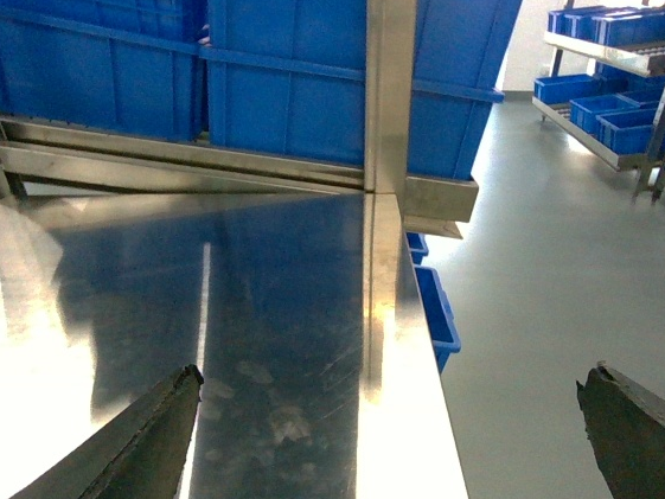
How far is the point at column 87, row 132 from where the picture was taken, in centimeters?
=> The depth is 77.6 centimeters.
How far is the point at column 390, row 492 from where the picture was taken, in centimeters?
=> The depth is 29.7 centimeters.
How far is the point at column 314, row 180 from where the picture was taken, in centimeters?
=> The depth is 79.6 centimeters.
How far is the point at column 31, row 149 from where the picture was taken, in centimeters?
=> The depth is 75.0 centimeters.
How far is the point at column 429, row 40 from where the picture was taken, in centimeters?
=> The depth is 72.1 centimeters.
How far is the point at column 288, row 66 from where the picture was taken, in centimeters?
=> The depth is 74.2 centimeters.
